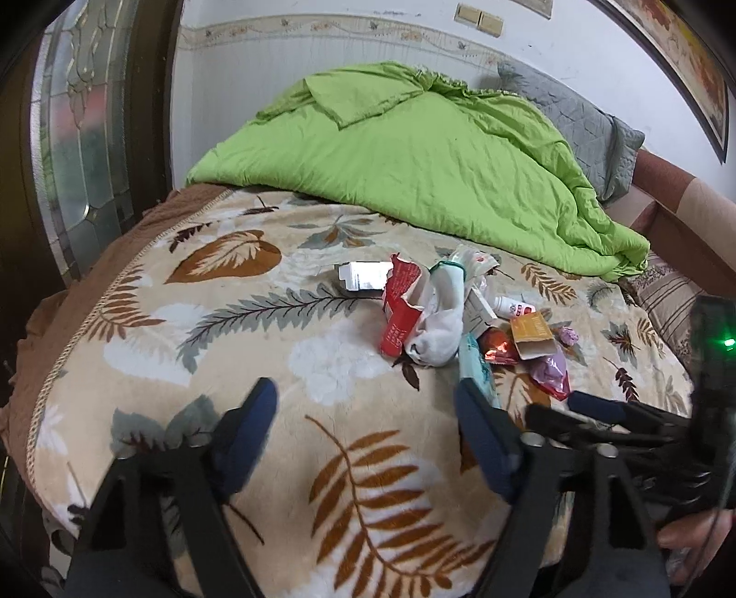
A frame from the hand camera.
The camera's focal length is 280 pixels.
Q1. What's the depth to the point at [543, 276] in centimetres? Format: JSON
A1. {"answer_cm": 52.8}

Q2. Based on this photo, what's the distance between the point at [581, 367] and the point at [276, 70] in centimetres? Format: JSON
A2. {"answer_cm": 114.2}

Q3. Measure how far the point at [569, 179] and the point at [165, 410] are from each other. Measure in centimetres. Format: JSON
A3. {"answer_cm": 103.5}

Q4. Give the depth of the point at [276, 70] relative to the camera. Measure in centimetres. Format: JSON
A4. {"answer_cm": 67.4}

